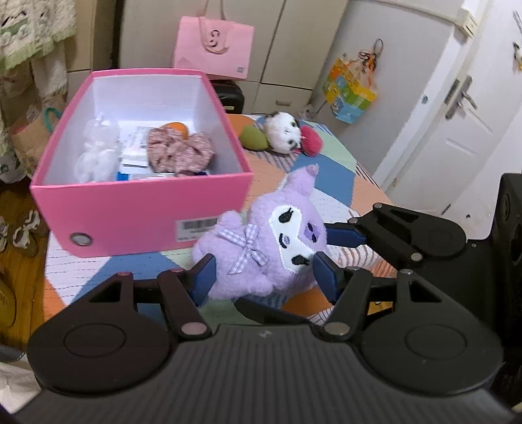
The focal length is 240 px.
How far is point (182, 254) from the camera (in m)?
0.263
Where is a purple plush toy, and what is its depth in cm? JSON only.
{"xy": [263, 256], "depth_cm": 15.8}
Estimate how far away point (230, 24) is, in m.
0.816
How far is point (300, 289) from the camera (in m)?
0.166
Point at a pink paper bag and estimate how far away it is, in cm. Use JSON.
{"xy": [216, 47], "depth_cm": 84.0}
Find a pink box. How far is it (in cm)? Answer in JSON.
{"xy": [145, 215], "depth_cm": 20.5}
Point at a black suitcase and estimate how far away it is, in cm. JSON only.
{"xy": [231, 96], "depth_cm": 94.2}
